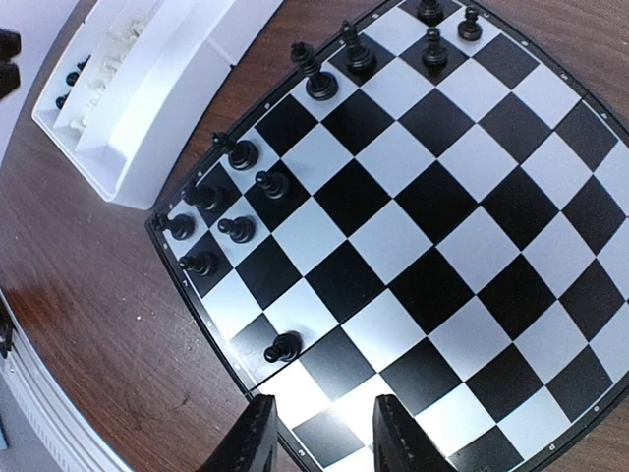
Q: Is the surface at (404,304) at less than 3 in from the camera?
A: No.
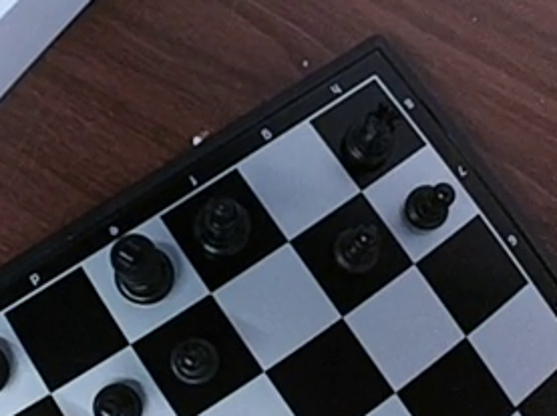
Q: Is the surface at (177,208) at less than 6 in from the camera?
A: No.
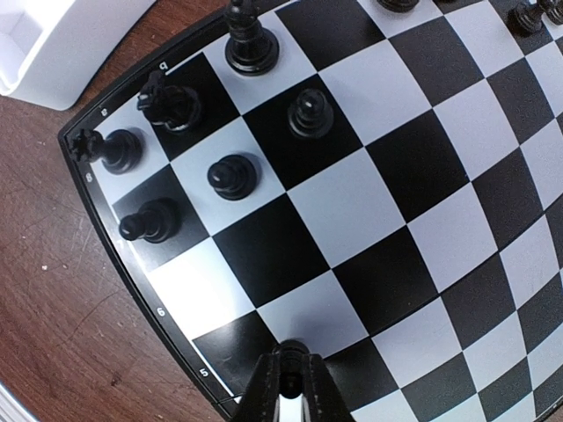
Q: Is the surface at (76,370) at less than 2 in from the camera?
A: No.
